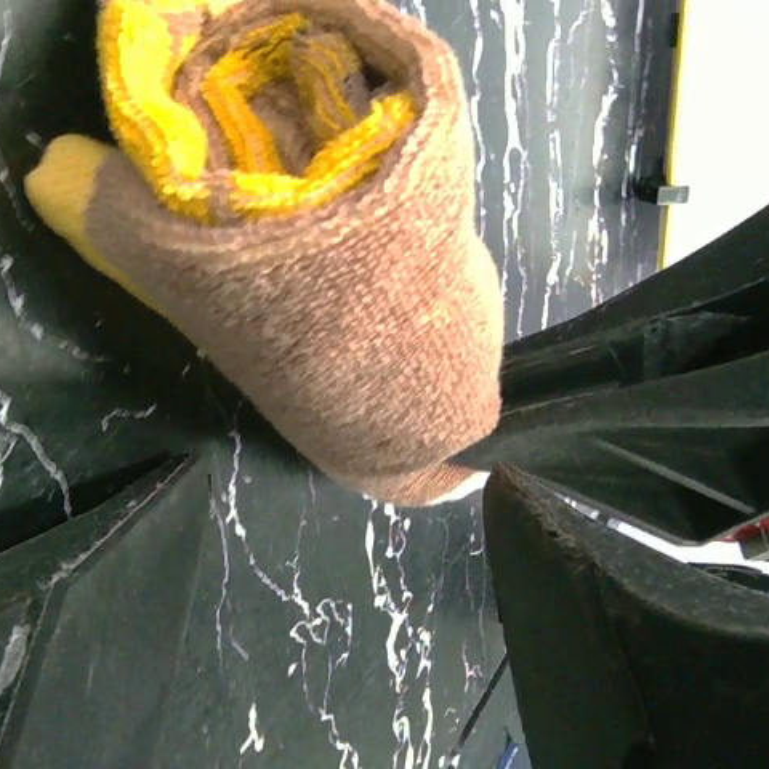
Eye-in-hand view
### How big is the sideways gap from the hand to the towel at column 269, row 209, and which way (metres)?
0.008 to the left

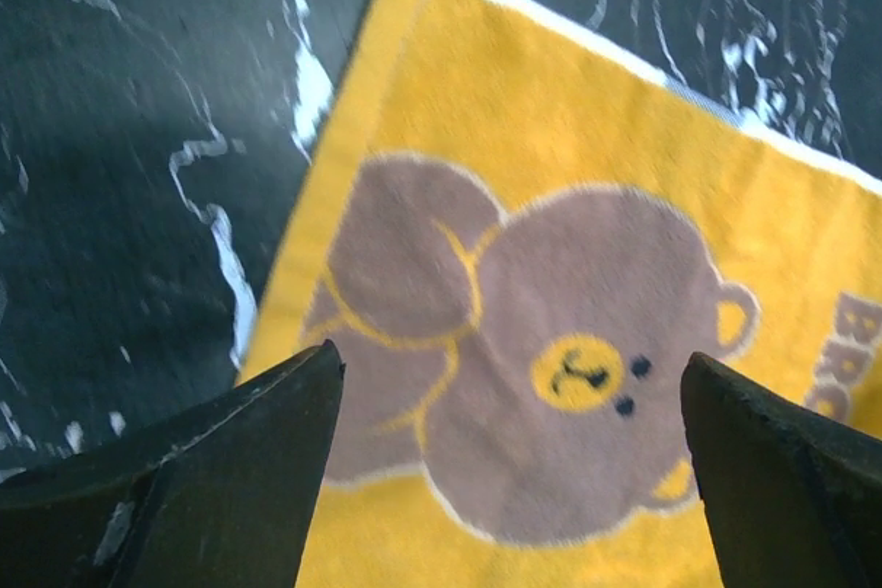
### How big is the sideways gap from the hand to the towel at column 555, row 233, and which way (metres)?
0.017 to the right

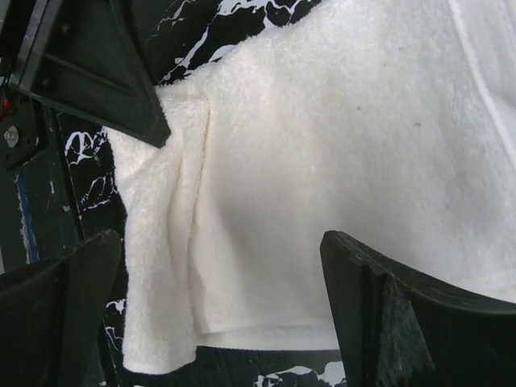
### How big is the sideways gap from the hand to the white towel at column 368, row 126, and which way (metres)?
0.068 to the right

